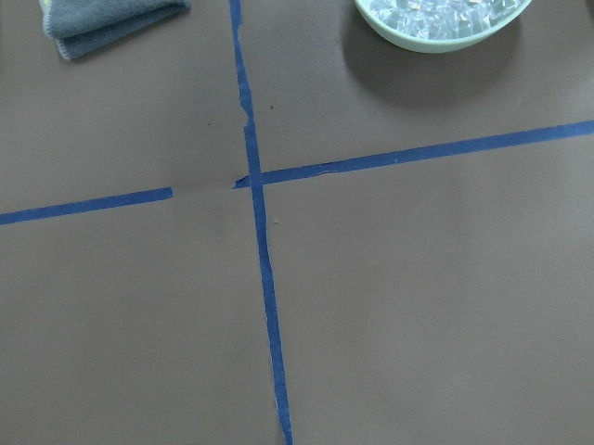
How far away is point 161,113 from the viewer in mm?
366

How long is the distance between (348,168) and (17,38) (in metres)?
0.325

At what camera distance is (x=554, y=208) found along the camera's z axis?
320 mm

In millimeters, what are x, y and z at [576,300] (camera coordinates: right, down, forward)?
(205, 59, 315)

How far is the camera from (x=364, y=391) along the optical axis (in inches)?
13.09

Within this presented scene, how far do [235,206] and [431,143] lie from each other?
164mm

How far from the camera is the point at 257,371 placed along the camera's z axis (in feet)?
1.130

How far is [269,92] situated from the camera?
0.354 meters

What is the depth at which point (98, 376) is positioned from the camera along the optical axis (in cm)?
36.2

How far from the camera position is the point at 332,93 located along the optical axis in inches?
13.67

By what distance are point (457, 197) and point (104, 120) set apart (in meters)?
0.302

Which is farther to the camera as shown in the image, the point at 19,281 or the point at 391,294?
the point at 19,281

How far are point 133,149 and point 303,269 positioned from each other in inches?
7.01

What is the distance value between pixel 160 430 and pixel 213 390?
0.057 metres

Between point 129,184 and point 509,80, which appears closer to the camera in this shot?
point 509,80

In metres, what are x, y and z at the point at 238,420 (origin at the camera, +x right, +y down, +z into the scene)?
(-0.048, 0.160, 0.345)

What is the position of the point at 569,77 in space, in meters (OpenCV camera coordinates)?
(0.205, -0.109, 0.323)

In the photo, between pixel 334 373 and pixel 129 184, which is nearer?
pixel 334 373

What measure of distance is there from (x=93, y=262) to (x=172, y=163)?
0.359 feet

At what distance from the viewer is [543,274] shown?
0.319 meters

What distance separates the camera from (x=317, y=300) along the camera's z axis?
1.118ft
